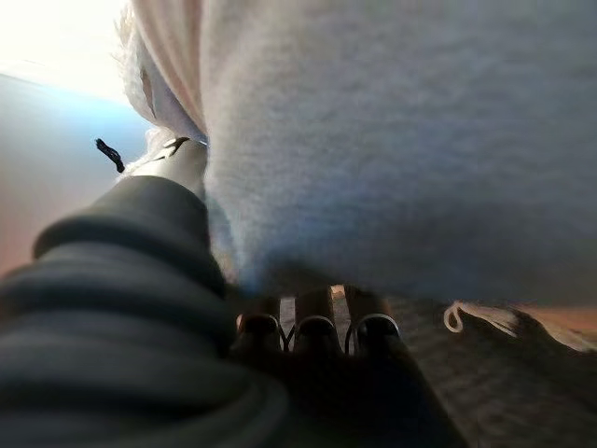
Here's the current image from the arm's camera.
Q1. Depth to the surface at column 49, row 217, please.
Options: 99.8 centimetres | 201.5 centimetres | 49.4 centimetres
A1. 49.4 centimetres

